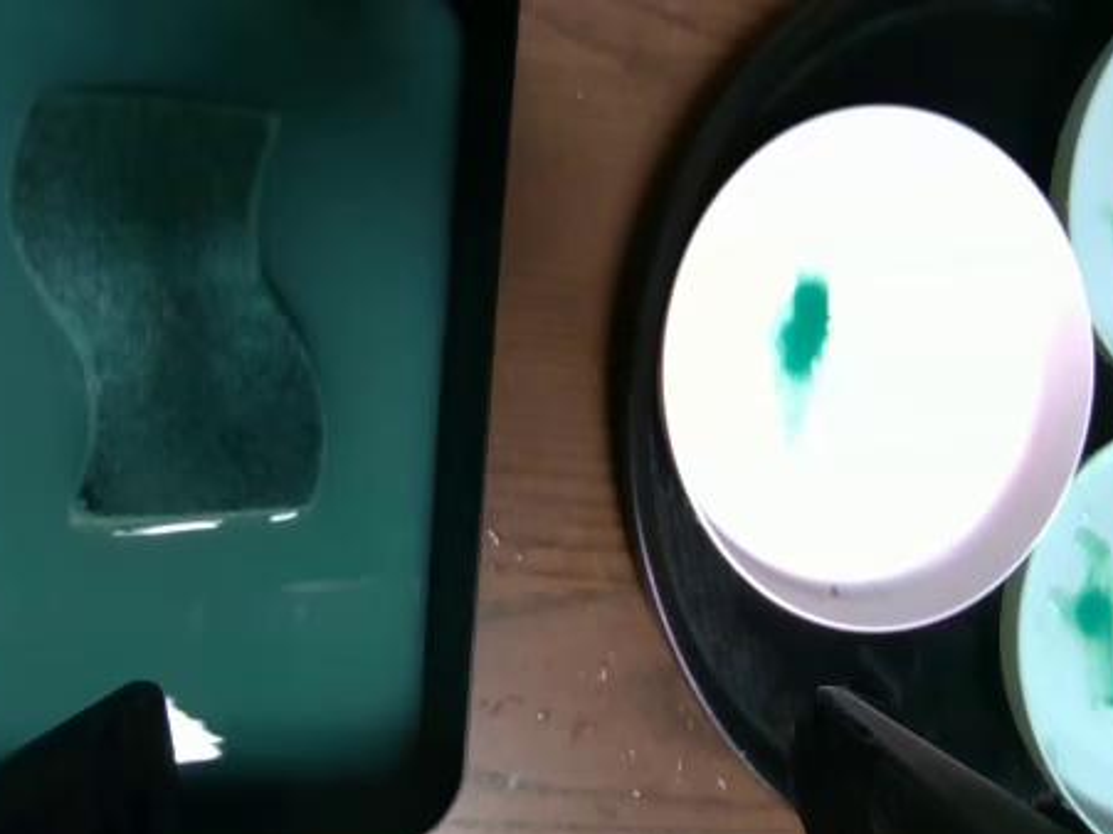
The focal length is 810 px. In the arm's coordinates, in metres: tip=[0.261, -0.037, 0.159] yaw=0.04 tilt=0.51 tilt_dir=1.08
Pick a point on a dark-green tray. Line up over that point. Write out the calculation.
Dark-green tray: at (368, 371)
Where the gripper would land: (336, 541)
Gap right in the picture: about 0.009 m
Gap up in the picture: about 0.055 m
Picture right, in the arm's axes = (cos(yaw), sin(yaw)) = (cos(0.04), sin(0.04)) = (0.999, 0.040)
Picture up, in the arm's axes = (-sin(yaw), cos(yaw)) = (-0.040, 0.999)
Move = gap right * picture right + gap up * picture up = 0.009 * (0.999, 0.040) + 0.055 * (-0.040, 0.999) = (0.007, 0.055) m
New position = tip + move = (0.261, -0.037) + (0.007, 0.055) = (0.268, 0.018) m
Length of the move = sqrt(0.007^2 + 0.055^2) = 0.055 m
Lined up before the move (within 0.02 m)? 0.055 >= 0.02, so no
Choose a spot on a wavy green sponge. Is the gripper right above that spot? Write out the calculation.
Wavy green sponge: at (183, 312)
Where the gripper would land: (336, 541)
Gap right in the picture: about -0.046 m
Gap up in the picture: about 0.070 m
Picture right, in the arm's axes = (cos(yaw), sin(yaw)) = (cos(0.04), sin(0.04)) = (0.999, 0.040)
Picture up, in the arm's axes = (-sin(yaw), cos(yaw)) = (-0.040, 0.999)
Move = gap right * picture right + gap up * picture up = -0.046 * (0.999, 0.040) + 0.070 * (-0.040, 0.999) = (-0.049, 0.068) m
New position = tip + move = (0.261, -0.037) + (-0.049, 0.068) = (0.212, 0.031) m
Length of the move = sqrt((-0.049)^2 + 0.068^2) = 0.084 m
Lined up (within 0.02 m)? 0.084 >= 0.02, so no
